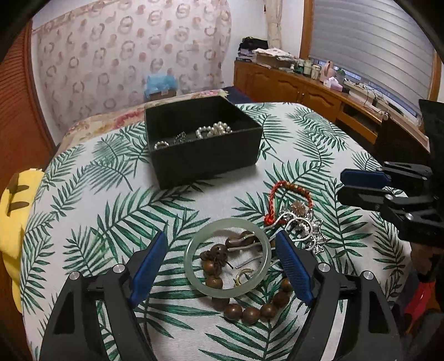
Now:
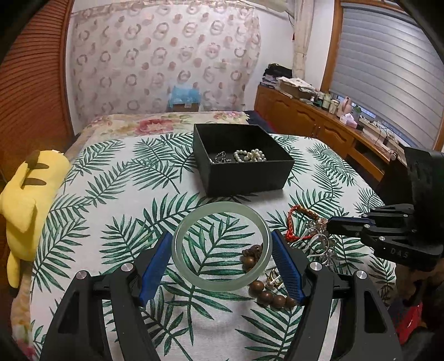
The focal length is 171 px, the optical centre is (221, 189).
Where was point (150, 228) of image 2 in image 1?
[103, 236]
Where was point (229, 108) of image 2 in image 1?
[208, 88]
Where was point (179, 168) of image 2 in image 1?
[134, 162]
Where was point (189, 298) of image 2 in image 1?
[144, 315]
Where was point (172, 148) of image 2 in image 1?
[130, 141]
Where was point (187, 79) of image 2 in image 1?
[160, 66]
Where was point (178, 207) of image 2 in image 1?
[130, 207]
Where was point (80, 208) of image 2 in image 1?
[46, 225]
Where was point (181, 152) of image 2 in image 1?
[138, 142]
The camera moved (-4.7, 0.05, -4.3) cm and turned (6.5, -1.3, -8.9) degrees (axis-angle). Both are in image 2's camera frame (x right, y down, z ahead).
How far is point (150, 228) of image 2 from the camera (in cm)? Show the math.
In image 1: (103, 236)
Lens distortion: too large to triangulate
Depth by eye: about 18.6 cm
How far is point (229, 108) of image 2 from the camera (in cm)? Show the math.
In image 1: (208, 88)
Lens distortion: too large to triangulate
Depth by eye: about 209.7 cm
